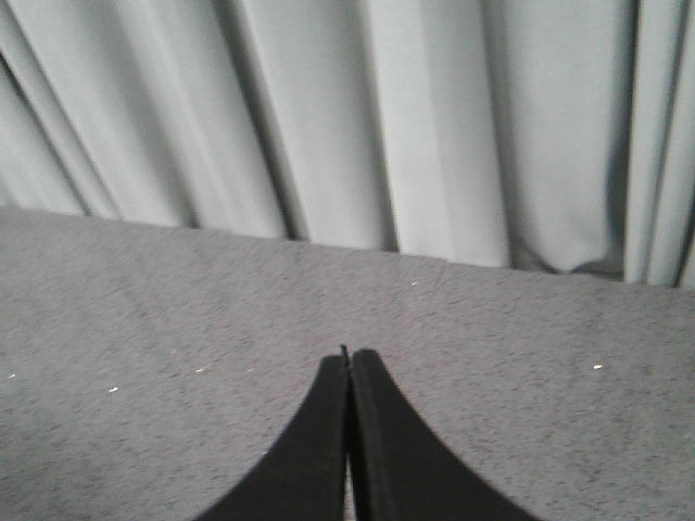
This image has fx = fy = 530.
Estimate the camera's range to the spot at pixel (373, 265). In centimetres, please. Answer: Around 63.8 cm.
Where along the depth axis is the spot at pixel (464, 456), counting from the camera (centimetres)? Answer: 43.6 cm from the camera.
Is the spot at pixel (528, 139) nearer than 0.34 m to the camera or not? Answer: nope
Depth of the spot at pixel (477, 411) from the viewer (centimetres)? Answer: 46.5 cm from the camera.
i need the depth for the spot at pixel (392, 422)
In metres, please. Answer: Close to 0.083 m.
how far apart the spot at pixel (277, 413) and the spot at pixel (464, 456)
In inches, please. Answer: approx 6.7 in
